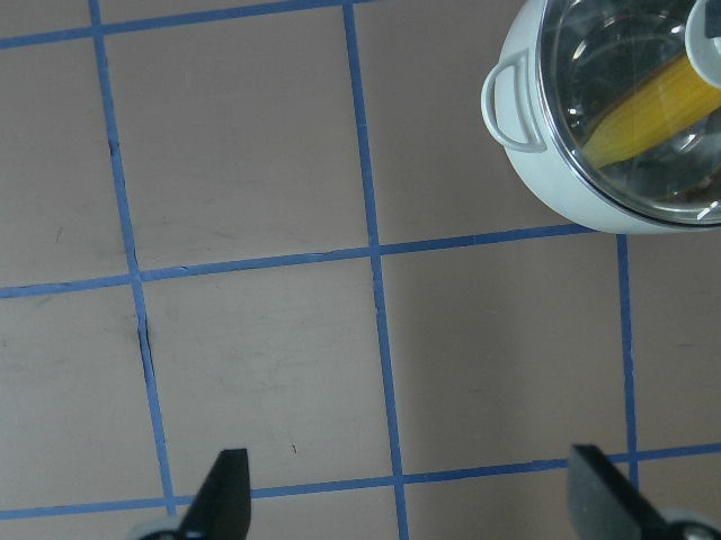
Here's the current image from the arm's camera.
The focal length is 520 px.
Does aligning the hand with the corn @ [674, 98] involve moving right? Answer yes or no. yes
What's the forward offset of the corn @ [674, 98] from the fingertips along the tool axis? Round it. 26 cm
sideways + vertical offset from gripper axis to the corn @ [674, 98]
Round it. right 23 cm, then up 17 cm
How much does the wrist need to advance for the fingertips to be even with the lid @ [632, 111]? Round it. 27 cm
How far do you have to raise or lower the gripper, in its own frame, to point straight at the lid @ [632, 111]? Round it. up 16 cm
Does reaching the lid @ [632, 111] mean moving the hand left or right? right
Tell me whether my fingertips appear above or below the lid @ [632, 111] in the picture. below
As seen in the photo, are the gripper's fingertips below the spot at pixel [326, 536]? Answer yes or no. no
